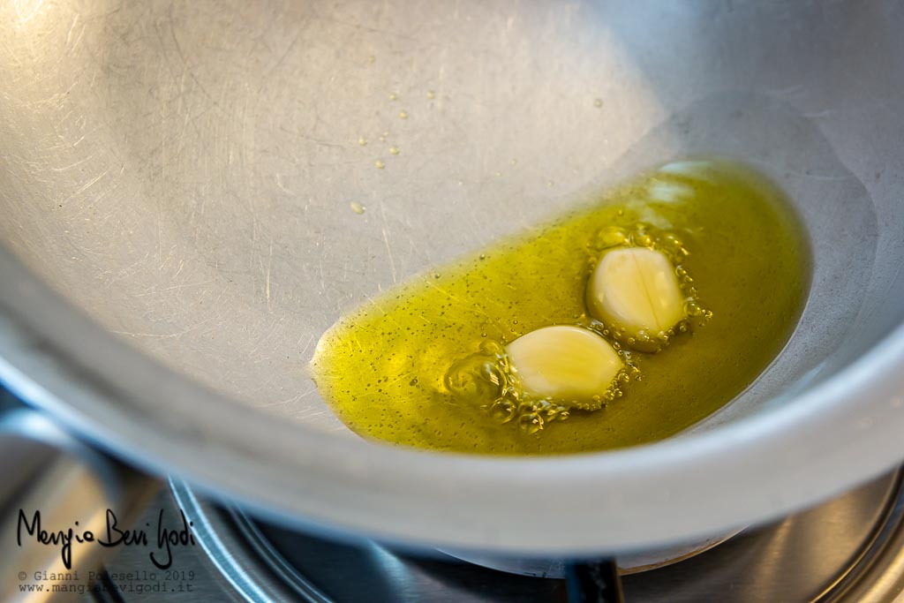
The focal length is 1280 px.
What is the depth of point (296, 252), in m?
0.287
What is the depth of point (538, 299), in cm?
29.0
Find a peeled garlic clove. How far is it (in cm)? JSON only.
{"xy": [564, 363], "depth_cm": 26.8}
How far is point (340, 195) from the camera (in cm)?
30.3
